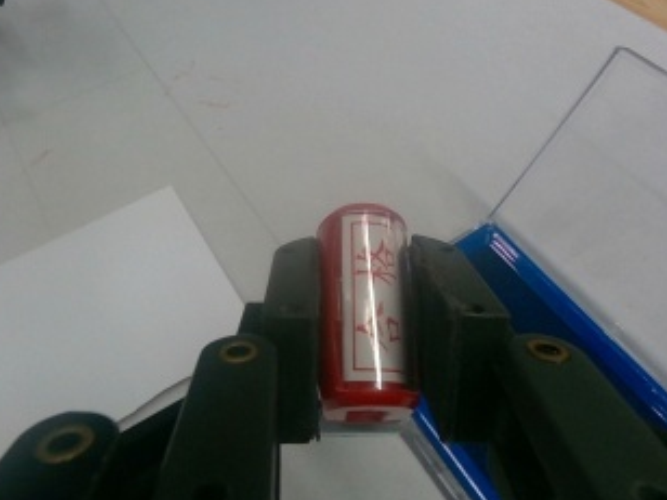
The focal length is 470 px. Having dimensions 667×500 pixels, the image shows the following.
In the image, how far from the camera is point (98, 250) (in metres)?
0.225

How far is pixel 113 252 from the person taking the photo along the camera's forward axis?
8.81 inches

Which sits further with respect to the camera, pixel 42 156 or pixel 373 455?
pixel 42 156

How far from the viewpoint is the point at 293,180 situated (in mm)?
249

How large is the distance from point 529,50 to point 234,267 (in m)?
0.237

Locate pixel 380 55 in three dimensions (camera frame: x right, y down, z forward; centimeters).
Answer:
(3.0, -12.6, 30.5)

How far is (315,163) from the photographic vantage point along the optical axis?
25.5 centimetres

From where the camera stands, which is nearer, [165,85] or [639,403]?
[639,403]

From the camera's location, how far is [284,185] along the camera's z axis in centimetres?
24.7

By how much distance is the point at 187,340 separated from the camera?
19.9 centimetres

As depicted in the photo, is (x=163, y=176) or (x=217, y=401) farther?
(x=163, y=176)

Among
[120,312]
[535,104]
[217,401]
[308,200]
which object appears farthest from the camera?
[535,104]

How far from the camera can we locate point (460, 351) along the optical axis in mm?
74

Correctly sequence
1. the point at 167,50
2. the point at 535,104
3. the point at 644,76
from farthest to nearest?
the point at 167,50 → the point at 535,104 → the point at 644,76

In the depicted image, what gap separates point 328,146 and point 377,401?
19.7cm

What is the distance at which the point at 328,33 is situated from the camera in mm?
318

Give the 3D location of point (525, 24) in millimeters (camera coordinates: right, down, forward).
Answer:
(130, -153, 321)

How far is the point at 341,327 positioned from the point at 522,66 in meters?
0.273

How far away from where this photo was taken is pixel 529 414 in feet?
0.203

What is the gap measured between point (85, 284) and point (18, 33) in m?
0.224

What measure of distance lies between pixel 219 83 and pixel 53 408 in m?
0.203

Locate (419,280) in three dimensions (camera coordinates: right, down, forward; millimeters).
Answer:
(17, 6, 93)

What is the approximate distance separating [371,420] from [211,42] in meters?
0.296
